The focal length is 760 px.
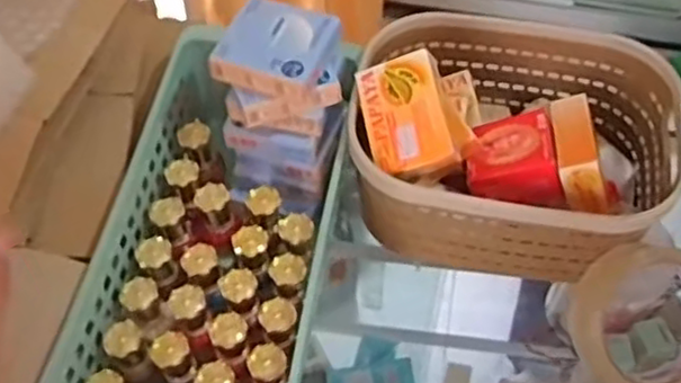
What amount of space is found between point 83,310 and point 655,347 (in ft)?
1.562

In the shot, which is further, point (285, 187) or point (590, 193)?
point (285, 187)

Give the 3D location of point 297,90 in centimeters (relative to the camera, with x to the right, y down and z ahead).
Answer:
(-2.6, -6.2, 47.3)

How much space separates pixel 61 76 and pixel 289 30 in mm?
146

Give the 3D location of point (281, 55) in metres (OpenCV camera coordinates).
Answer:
(-0.036, -0.085, 0.479)

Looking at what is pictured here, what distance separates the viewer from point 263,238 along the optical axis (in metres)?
0.495

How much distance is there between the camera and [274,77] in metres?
0.471

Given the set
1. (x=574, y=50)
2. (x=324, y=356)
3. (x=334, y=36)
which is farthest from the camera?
(x=324, y=356)

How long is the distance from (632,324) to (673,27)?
145.9 centimetres

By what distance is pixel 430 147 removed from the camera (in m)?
0.472

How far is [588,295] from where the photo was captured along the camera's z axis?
1.536 feet

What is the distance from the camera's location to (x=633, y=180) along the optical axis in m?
0.546

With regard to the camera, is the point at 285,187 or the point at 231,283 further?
the point at 285,187

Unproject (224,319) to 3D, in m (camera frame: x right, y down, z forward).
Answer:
(-0.070, 0.078, 0.462)

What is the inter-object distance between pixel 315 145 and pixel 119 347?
7.06 inches

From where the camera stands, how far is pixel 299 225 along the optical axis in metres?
0.497

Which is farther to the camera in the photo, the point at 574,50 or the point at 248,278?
the point at 574,50

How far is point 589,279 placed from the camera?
18.45 inches

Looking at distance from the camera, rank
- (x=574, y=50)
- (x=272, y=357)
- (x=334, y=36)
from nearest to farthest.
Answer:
(x=272, y=357) → (x=334, y=36) → (x=574, y=50)

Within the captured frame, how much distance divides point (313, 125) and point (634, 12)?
168.6 cm

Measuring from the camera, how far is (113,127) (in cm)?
53.0

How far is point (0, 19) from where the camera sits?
1.600ft

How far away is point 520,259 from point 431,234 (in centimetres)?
6.3
